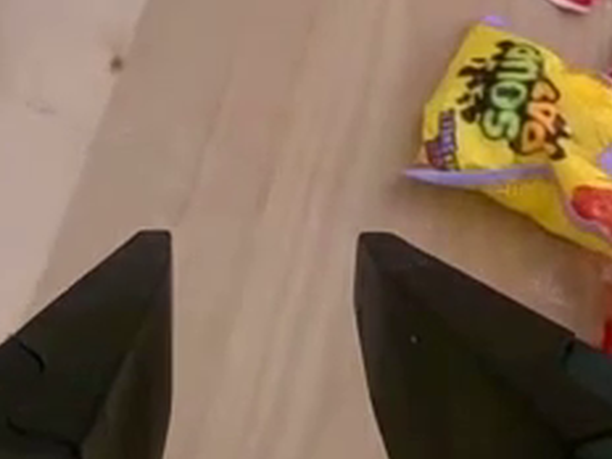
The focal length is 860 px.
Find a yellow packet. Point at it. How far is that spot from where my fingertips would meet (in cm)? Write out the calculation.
Where the fingertips would meet: at (281, 269), depth ≈ 11.0 cm
Yellow packet: at (531, 138), depth ≈ 22.1 cm
Forward = object depth − fingertip depth = 22.1 − 11.0 = 11.1 cm
Right of the fingertips ≈ 7.5 cm
Down from the fingertips ≈ -1.4 cm
Straight-line distance = √(forward² + right² + down²) = √(11.1² + 7.5² + (-1.4)²) = 13.5 cm
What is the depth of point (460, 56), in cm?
24.0
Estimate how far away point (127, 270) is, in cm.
9.1
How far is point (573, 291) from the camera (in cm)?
23.2
